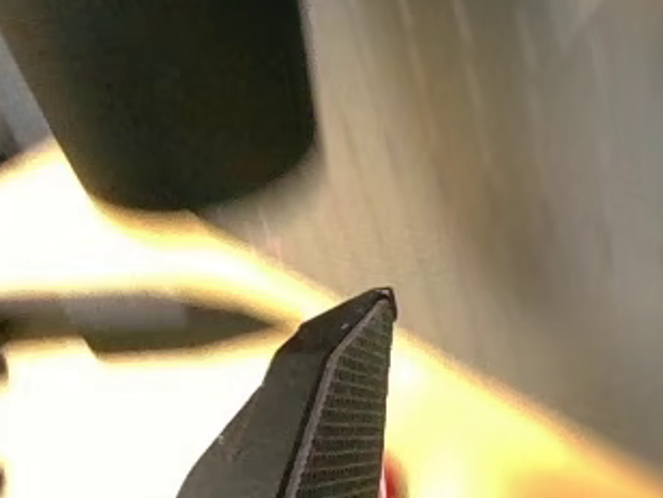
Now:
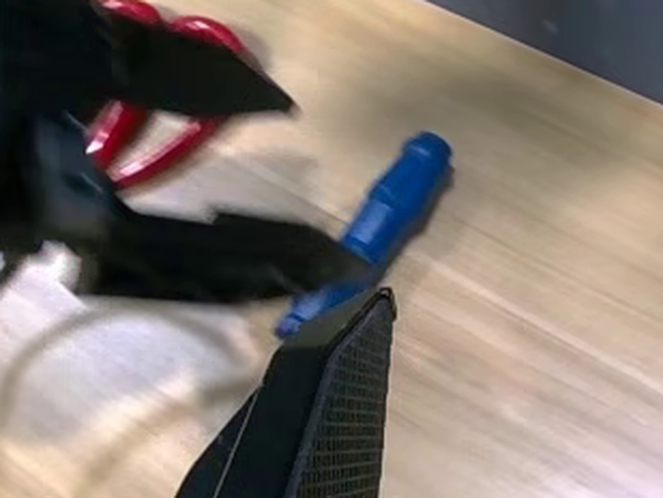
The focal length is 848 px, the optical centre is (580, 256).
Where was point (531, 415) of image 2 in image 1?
out of view
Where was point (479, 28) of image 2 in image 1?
[562, 441]
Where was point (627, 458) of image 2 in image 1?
out of view
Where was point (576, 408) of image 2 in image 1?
out of view
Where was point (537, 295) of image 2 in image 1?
out of view
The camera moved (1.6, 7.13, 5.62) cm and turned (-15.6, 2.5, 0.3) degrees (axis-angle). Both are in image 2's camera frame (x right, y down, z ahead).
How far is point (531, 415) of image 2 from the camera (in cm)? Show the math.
In image 1: out of view, so can't triangulate
Depth ≈ 27.5 cm
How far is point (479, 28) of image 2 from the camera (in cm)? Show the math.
In image 1: (562, 441)
Lens distortion: small
With the camera's turn undone = (562, 441) rotated by (15.6, -2.5, -0.3) degrees = (526, 207)
Parallax in y = 207 − 28 = 179 px
Pixels from centre = 207 − 256 = -49 px
Depth = (focal length × move down − pixels from centre × move ahead) / parallax = (848 × 7.13 − (-49) × 5.62) / 179 = (6046.24 − (-275.38)) / 179 = 6321.62 / 179 = 35.3 cm
